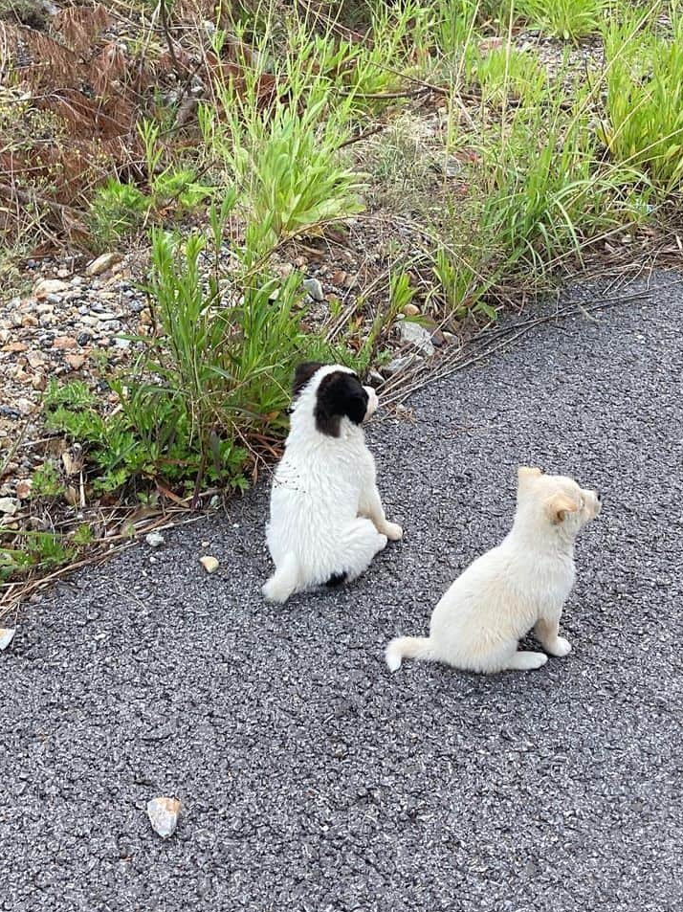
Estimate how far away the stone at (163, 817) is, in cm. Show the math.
Opposite edges: (163, 796), (163, 838)
Actual size ≈ 9.2 cm
Size in pixels = 838 - 796 = 42 px
Focal length ≈ 1020 px
Depth = focal length × actual size / size in pixels = 1020 × 9.2 / 42 = 223.4 cm
